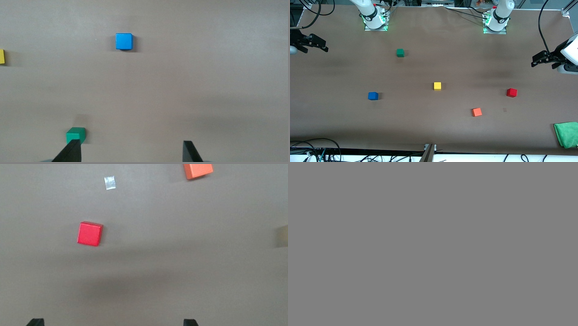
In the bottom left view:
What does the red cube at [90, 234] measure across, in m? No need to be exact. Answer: Best guess: 0.05 meters.
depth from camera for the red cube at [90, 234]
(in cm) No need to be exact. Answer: About 54 centimeters.
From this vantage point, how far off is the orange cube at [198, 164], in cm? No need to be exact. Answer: Looks like 53 centimeters.
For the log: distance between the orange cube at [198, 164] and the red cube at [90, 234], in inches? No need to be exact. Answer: About 11 inches apart.
